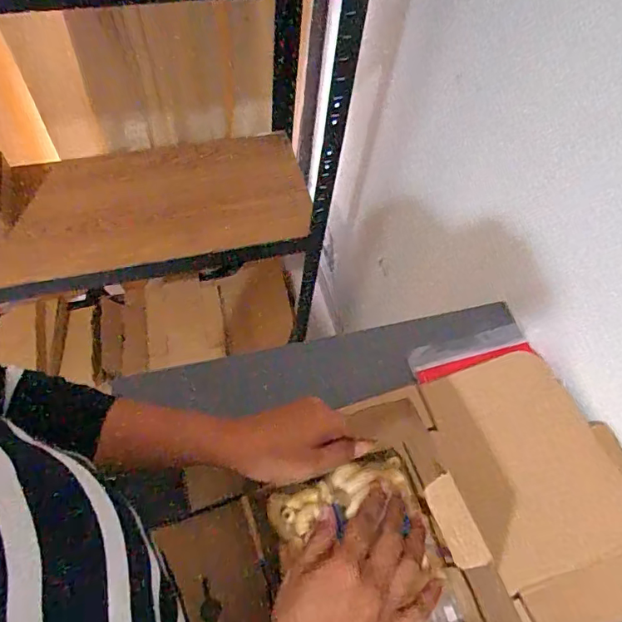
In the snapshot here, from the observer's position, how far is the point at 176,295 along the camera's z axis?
4.312 feet

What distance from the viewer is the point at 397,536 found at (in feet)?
1.31

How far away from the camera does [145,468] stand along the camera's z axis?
1.310 feet

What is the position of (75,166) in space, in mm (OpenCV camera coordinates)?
(-457, -282, 910)

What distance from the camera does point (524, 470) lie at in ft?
1.72

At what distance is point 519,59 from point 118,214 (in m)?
0.76

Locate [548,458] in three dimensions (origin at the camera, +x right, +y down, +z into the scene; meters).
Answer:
(0.242, 0.147, 0.527)

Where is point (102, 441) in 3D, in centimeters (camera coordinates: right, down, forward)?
(-16.7, 10.2, 39.8)

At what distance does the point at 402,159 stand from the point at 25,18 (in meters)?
0.74

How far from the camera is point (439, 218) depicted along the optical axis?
110.3 cm

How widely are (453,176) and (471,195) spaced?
0.06 m

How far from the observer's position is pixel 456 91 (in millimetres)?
889

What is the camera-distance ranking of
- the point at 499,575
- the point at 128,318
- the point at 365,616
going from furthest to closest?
1. the point at 128,318
2. the point at 499,575
3. the point at 365,616

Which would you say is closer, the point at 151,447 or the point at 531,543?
the point at 151,447

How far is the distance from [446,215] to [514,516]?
728 mm

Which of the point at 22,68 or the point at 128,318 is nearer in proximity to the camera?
the point at 22,68

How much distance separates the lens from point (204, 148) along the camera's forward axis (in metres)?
0.95

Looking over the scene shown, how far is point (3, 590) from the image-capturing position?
0.21 m

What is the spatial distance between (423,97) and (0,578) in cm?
95.0

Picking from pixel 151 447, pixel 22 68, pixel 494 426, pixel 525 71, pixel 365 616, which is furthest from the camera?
pixel 525 71

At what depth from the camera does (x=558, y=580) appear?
1.551 ft

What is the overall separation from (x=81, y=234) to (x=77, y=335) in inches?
16.16
